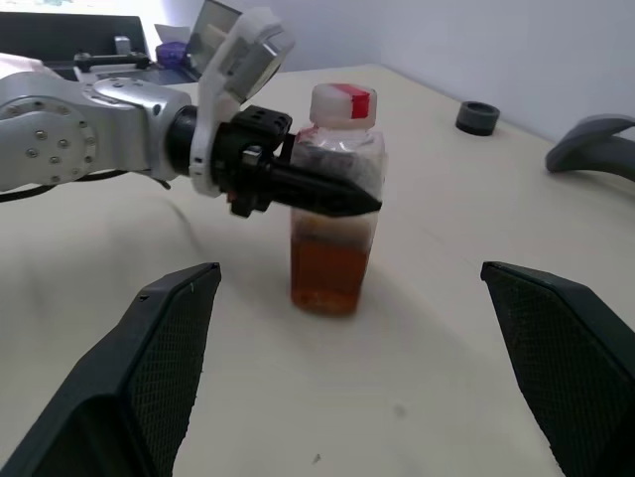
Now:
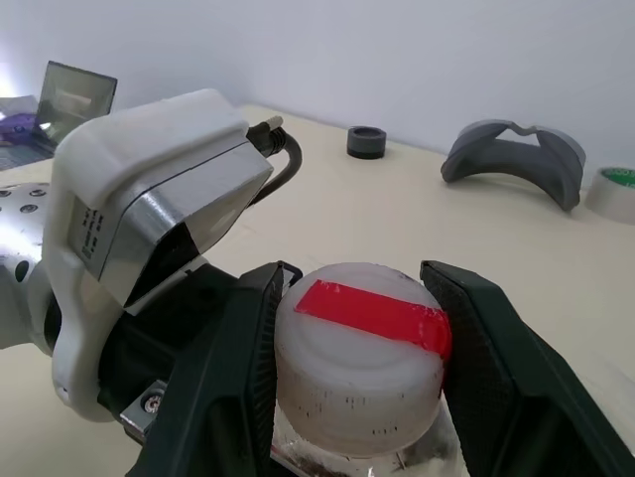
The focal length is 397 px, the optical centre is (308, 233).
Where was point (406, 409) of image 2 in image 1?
moved
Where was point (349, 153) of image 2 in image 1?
[457, 125]
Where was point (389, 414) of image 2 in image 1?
moved
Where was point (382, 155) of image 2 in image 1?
[490, 133]
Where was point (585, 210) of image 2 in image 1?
out of view
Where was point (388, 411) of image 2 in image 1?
moved
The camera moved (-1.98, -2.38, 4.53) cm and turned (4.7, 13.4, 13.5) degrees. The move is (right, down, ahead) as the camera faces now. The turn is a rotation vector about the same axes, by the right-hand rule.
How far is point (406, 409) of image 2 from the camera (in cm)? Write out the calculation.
Match in image 1: it moved, so can't triangulate
Depth by eye ≈ 7.5 cm
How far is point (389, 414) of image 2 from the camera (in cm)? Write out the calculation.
Match in image 1: it moved, so can't triangulate
Depth by eye ≈ 7.4 cm
